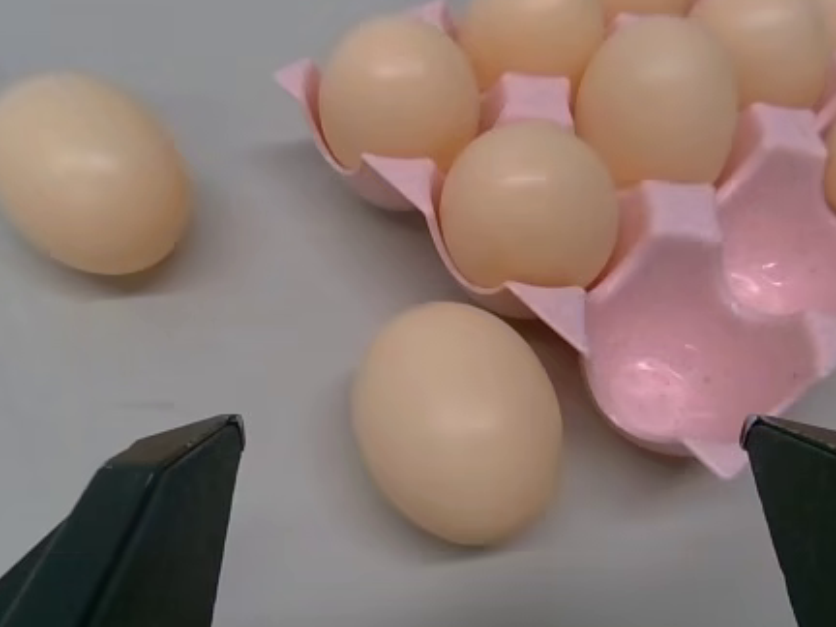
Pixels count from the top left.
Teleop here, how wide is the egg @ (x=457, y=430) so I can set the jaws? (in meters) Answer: Approx. 0.037 meters.
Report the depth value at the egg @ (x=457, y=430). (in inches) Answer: Approx. 5.1 inches.
